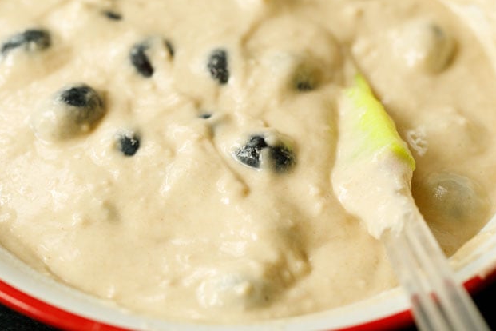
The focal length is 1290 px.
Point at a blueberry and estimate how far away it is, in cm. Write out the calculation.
Position in the image: (69, 113)
Edge pixels: (33, 130), (100, 97)
Size in the image = sqrt((100 - 33)**2 + (130 - 97)**2) = 75 px
True size ~ 1.7 cm
Depth = focal length * true size / size in the image = 1290 * 1.7 / 75 = 29.2 cm
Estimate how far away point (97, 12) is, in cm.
32.2
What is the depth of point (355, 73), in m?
0.314
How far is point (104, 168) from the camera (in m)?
0.287
